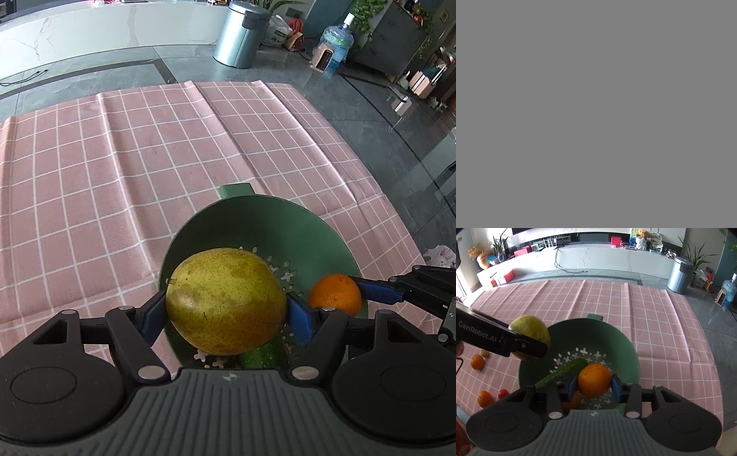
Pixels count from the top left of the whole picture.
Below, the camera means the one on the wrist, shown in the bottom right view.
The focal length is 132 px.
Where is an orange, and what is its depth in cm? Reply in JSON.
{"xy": [594, 380], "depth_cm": 12.3}
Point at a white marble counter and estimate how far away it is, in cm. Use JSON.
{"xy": [596, 259], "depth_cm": 134.5}
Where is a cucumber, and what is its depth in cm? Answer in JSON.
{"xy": [565, 371], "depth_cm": 20.3}
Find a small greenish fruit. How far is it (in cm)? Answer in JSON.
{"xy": [485, 353], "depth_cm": 28.0}
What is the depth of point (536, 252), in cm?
128.6
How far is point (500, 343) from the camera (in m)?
0.081
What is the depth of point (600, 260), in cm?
134.8
